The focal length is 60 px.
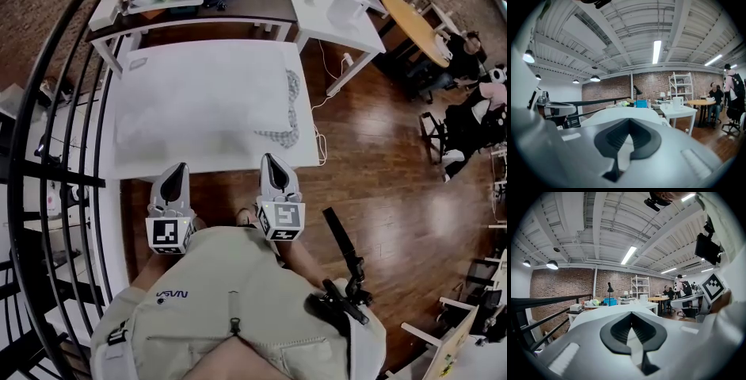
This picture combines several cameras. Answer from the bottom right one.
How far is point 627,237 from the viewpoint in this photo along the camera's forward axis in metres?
1.71

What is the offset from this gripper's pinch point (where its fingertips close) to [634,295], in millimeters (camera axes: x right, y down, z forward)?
(256, 666, 3385)

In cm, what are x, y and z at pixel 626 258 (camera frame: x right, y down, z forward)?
(-14.5, -103.7, 213.7)

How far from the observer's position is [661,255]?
2.77m

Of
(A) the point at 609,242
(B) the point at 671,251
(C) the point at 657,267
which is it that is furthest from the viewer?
(C) the point at 657,267

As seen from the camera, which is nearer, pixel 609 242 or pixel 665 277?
pixel 609 242

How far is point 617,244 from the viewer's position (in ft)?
6.71

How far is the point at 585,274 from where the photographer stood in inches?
100.14

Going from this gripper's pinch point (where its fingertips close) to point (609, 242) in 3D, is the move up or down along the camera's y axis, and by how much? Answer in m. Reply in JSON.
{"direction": "up", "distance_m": 1.756}

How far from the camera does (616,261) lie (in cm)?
326.2

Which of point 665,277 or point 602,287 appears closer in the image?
point 602,287

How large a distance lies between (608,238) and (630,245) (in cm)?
94.5

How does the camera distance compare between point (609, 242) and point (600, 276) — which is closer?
point (609, 242)

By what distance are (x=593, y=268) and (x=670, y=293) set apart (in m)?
4.17

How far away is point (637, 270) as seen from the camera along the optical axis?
3.93 meters

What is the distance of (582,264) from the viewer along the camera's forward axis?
7.817 feet

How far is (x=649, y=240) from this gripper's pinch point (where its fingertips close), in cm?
248.1

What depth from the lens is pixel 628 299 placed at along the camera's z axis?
8.164 feet

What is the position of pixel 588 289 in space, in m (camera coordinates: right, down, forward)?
(-2.154, 0.244, 2.527)

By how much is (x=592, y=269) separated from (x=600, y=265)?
526 millimetres

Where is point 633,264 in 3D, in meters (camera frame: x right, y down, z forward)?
(0.197, -1.181, 3.105)

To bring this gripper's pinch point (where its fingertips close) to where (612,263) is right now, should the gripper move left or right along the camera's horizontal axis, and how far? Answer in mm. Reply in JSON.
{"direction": "left", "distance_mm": 984}

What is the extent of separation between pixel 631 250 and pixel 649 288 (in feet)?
8.12

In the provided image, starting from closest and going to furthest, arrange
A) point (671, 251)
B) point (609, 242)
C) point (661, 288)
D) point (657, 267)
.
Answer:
point (609, 242) → point (671, 251) → point (657, 267) → point (661, 288)

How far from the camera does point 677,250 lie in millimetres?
2030

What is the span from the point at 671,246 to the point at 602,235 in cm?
293.6

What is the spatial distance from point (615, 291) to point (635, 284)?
138.2 centimetres
